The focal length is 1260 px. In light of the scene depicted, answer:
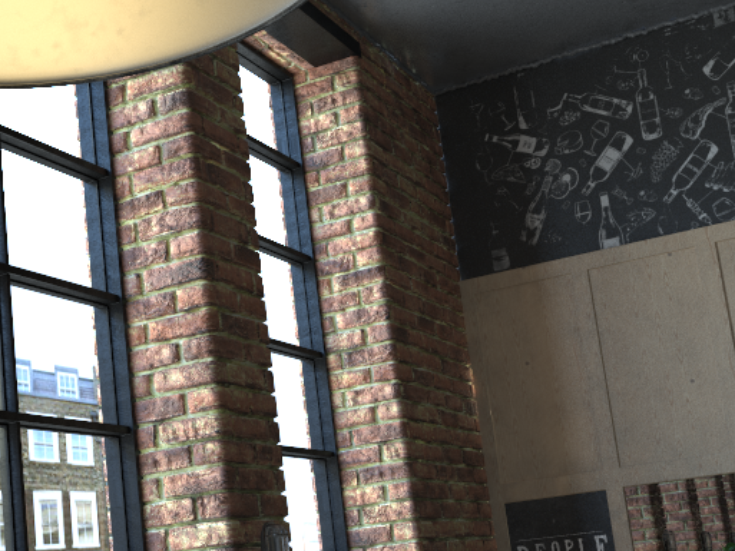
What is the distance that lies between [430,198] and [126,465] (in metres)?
2.13

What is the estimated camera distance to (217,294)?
10.3ft

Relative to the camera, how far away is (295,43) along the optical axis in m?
4.31

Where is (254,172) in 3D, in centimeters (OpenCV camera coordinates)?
(-38, -34, 419)

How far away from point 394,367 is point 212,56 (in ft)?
4.23

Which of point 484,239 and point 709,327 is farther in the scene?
point 484,239

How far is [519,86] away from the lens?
5090 mm

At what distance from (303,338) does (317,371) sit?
0.41ft

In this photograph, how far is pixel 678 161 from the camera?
4.79 meters

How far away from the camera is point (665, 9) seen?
4773mm

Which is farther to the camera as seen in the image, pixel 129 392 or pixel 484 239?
pixel 484 239

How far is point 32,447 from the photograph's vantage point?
2798mm

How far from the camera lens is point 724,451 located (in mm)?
4521

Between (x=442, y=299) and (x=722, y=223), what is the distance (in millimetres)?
1021

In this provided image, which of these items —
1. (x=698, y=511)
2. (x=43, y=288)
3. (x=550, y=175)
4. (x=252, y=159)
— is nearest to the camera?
(x=43, y=288)

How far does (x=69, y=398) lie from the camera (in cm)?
297

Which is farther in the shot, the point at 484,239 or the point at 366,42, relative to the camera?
the point at 484,239

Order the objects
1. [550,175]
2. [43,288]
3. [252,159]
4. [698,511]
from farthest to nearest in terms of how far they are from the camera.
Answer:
1. [550,175]
2. [698,511]
3. [252,159]
4. [43,288]

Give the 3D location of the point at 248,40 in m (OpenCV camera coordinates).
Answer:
(-0.40, -0.78, 4.23)

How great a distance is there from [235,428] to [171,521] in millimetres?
278

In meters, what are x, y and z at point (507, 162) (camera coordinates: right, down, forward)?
(0.54, -0.44, 5.05)

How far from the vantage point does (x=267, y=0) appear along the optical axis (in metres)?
1.09

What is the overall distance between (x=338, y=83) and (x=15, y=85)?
11.1 feet
